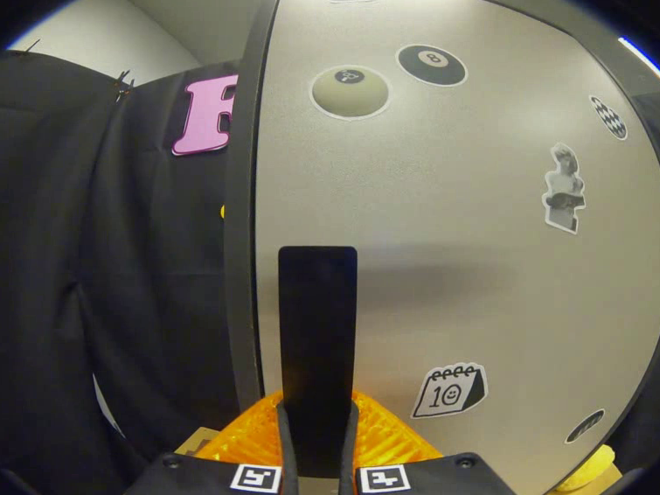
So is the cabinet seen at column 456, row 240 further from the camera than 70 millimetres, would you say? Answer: Yes.
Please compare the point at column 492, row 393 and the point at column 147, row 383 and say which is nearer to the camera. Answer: The point at column 492, row 393 is closer to the camera.
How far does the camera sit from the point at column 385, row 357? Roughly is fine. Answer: 133 millimetres.
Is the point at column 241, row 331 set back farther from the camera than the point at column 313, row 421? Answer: Yes.
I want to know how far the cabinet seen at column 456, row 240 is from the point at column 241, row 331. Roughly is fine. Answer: That's roughly 123 millimetres.
